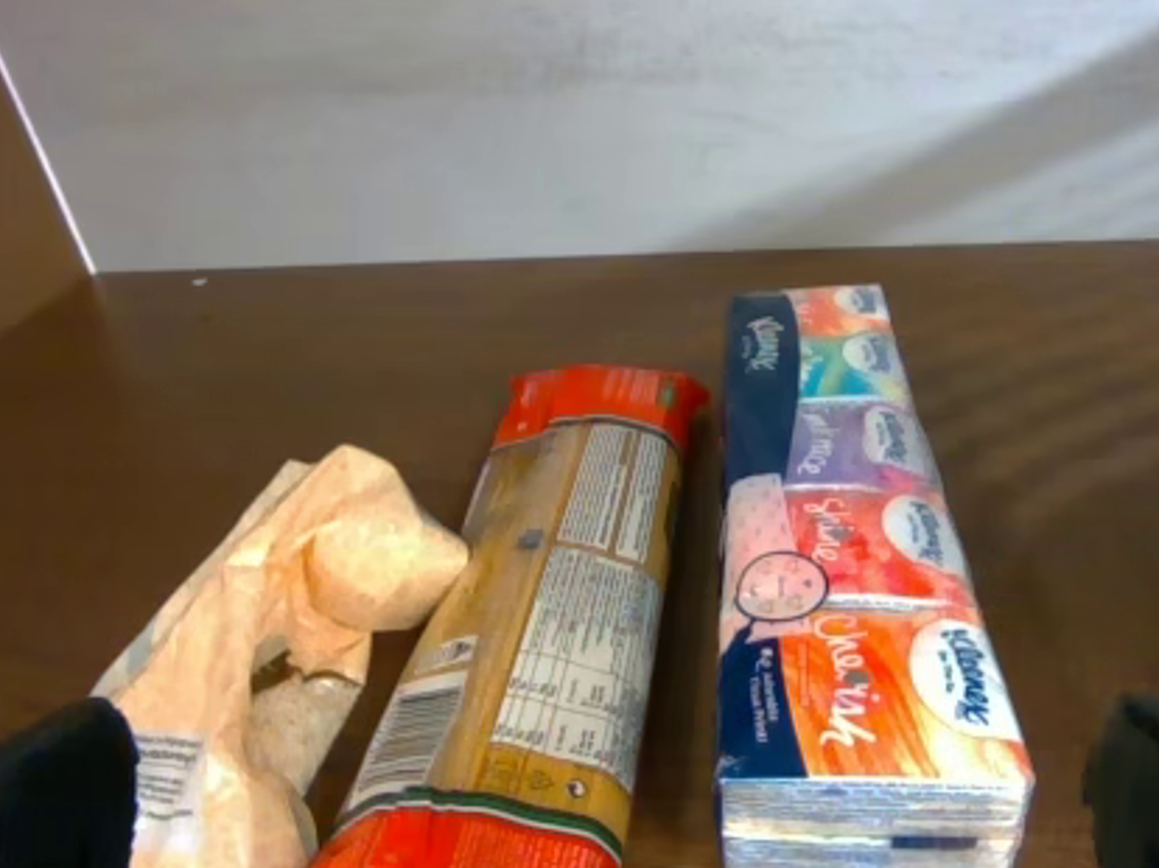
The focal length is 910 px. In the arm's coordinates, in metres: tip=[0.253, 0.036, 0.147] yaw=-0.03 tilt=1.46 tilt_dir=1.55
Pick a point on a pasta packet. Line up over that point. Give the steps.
Pasta packet: at (547, 623)
Spot straight below the gripper: below the image
Error right in the image ≈ -0.042 m
Error up in the image ≈ 0.148 m
Image right, in the arm's axes = (cos(yaw), sin(yaw)) = (cos(-0.03), sin(-0.03)) = (1.000, -0.030)
Image up, in the arm's axes = (-sin(yaw), cos(yaw)) = (0.030, 1.000)
Move = error right · image right + error up · image up = -0.042 · (1.000, -0.030) + 0.148 · (0.030, 1.000) = (-0.038, 0.149) m
Target = tip + move = (0.253, 0.036) + (-0.038, 0.149) = (0.215, 0.185) m
Length of the move = √((-0.038)² + 0.149²) = 0.154 m
Lined up before moving (within 0.02 m)? 0.154 ≥ 0.02, so no
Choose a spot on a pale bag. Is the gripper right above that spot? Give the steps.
Pale bag: at (281, 651)
Spot straight below the gripper: below the image
Error right in the image ≈ -0.138 m
Error up in the image ≈ 0.158 m
Image right, in the arm's axes = (cos(yaw), sin(yaw)) = (cos(-0.03), sin(-0.03)) = (1.000, -0.030)
Image up, in the arm's axes = (-sin(yaw), cos(yaw)) = (0.030, 1.000)
Move = error right · image right + error up · image up = -0.138 · (1.000, -0.030) + 0.158 · (0.030, 1.000) = (-0.133, 0.162) m
Target = tip + move = (0.253, 0.036) + (-0.133, 0.162) = (0.120, 0.198) m
Length of the move = √((-0.133)² + 0.162²) = 0.210 m
Lined up (within 0.02 m)? 0.210 ≥ 0.02, so no
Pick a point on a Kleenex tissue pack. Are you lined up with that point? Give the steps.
Kleenex tissue pack: at (852, 592)
Spot straight below the gripper: below the image
Error right in the image ≈ 0.049 m
Error up in the image ≈ 0.130 m
Image right, in the arm's axes = (cos(yaw), sin(yaw)) = (cos(-0.03), sin(-0.03)) = (1.000, -0.030)
Image up, in the arm's axes = (-sin(yaw), cos(yaw)) = (0.030, 1.000)
Move = error right · image right + error up · image up = 0.049 · (1.000, -0.030) + 0.130 · (0.030, 1.000) = (0.053, 0.129) m
Target = tip + move = (0.253, 0.036) + (0.053, 0.129) = (0.306, 0.165) m
Length of the move = √(0.053² + 0.129²) = 0.139 m
Lined up (within 0.02 m)? 0.139 ≥ 0.02, so no
